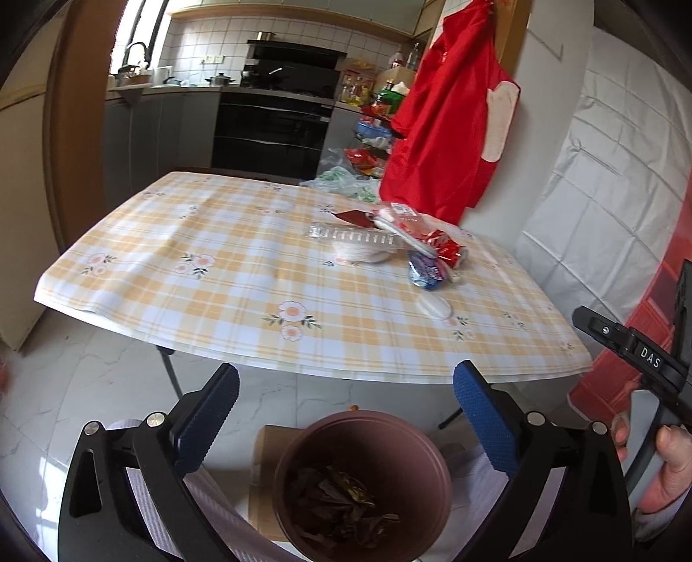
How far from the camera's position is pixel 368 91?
1842mm

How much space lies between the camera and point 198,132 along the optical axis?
5.412 ft

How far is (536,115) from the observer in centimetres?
58.0

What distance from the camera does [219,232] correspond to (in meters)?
0.456

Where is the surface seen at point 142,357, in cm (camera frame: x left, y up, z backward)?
(66.6, -23.2, -67.1)

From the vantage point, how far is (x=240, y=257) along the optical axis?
1.368 ft

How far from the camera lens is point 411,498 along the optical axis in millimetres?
353

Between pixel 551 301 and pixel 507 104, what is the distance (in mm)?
734

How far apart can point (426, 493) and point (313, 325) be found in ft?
1.112

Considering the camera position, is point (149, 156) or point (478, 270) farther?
point (149, 156)

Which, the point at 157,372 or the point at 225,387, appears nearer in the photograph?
the point at 225,387

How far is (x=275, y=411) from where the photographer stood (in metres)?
0.708

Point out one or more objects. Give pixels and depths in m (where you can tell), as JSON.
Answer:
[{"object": "cardboard sheet", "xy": [270, 466]}, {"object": "red apron", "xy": [450, 126], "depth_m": 0.632}, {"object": "gold foil wrapper", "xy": [346, 491], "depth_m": 0.385}]

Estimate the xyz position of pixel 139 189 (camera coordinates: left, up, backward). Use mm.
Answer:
(1373, 658, -1302)

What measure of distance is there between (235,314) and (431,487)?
40.1 cm

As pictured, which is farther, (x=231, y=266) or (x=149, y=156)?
(x=149, y=156)

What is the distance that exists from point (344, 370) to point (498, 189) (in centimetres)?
83.7

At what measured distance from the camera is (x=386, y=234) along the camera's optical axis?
1.614 ft
